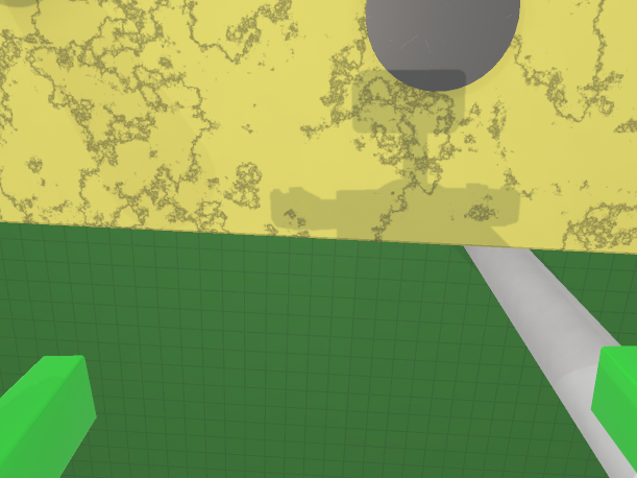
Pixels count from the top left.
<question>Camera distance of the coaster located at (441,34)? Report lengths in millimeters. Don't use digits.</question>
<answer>three hundred sixty-eight millimetres</answer>
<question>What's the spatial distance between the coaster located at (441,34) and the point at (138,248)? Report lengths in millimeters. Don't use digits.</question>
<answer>one thousand two hundred four millimetres</answer>
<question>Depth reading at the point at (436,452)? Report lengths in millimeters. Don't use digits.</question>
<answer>one thousand five hundred ninety-two millimetres</answer>
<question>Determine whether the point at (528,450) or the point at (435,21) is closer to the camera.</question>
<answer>the point at (435,21)</answer>
